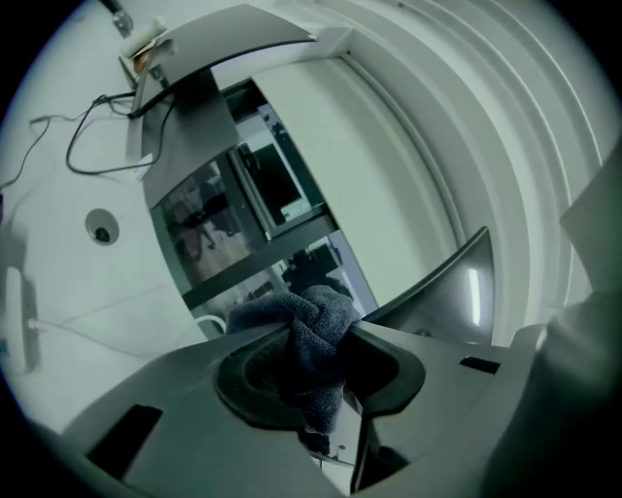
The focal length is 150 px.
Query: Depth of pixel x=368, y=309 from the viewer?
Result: About 56.3 centimetres.
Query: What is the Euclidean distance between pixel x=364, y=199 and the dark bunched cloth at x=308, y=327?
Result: About 55.5 centimetres.
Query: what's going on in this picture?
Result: a tilted fisheye view shows a gripper with a bunched dark blue-grey cloth at its jaws, with a white surface, black cables and dark glassy panels beyond it.
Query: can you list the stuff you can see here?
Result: there's a gripper, a dark bunched cloth, a white surface with a round hole, some cables, and dark reflective panels.
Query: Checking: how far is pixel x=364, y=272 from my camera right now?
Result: About 54.5 centimetres.
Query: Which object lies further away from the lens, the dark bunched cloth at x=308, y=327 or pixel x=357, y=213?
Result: Pixel x=357, y=213.
